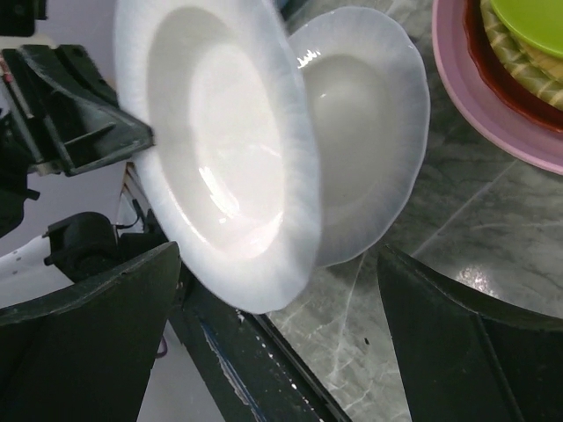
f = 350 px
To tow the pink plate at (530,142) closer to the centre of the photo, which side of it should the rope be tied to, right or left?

left

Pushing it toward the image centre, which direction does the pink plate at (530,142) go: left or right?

left

